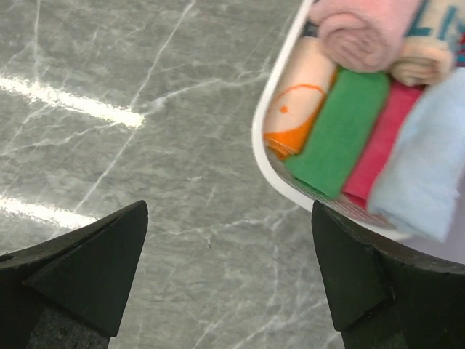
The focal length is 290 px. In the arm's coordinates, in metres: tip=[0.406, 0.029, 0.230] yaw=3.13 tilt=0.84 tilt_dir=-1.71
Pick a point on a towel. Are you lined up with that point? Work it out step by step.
Towel: pixel (415, 193)
Where the gripper would land if it went straight down: (212, 180)
Offset right in the picture ≈ 0.191 m
Offset up in the picture ≈ -0.007 m
Picture right, in the arm's axes = (cos(yaw), sin(yaw)) = (cos(3.13), sin(3.13)) = (-1.000, 0.012)
Picture up, in the arm's axes = (-sin(yaw), cos(yaw)) = (-0.012, -1.000)
Move = offset right · picture right + offset up · picture up = 0.191 · (-1.000, 0.012) + (-0.007) · (-0.012, -1.000) = (-0.191, 0.009) m
Goal = tip + move = (0.406, 0.029) + (-0.191, 0.009) = (0.215, 0.038) m
Length of the move = √((-0.191)² + 0.009²) = 0.191 m
Lined up (within 0.02 m)? 0.191 ≥ 0.02, so no
